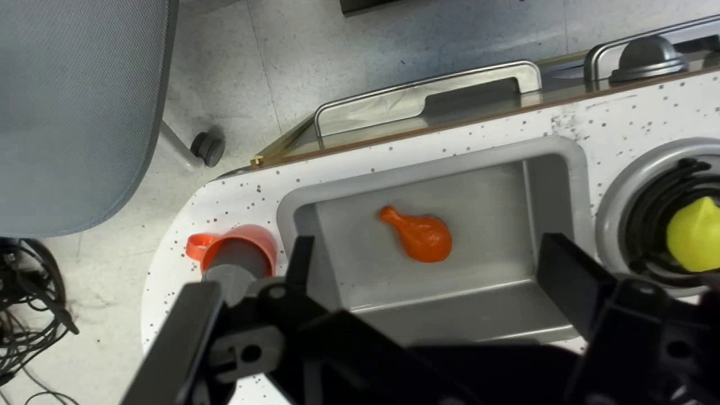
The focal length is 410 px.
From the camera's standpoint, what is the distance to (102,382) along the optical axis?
1.052m

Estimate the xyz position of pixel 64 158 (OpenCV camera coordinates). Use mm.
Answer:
(-314, -47, 440)

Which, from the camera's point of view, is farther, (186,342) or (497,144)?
(497,144)

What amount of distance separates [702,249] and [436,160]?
0.192 meters

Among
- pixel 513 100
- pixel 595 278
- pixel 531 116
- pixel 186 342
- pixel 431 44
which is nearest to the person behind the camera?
pixel 186 342

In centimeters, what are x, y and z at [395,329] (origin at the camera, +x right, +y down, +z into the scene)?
(3.5, 12.4, 40.4)

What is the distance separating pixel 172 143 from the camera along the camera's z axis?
29.72 inches

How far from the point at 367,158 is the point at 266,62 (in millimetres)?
596

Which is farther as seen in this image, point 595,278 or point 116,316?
point 116,316

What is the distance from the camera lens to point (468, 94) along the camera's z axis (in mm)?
424

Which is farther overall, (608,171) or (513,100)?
(513,100)

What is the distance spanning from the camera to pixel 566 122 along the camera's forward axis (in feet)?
1.009

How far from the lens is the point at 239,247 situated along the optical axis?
0.305 m

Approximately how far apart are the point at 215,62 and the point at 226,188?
0.593 metres

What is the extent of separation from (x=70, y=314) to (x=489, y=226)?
1034 mm

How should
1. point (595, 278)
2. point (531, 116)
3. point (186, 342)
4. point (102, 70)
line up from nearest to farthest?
point (186, 342)
point (595, 278)
point (531, 116)
point (102, 70)

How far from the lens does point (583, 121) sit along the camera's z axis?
30.6cm

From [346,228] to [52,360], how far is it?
104.9cm

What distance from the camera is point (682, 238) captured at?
0.960ft

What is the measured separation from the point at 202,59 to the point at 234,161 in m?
0.214

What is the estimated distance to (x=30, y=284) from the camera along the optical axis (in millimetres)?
908

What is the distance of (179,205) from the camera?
89.5 cm

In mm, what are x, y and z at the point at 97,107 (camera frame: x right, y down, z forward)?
(-272, -99, 429)
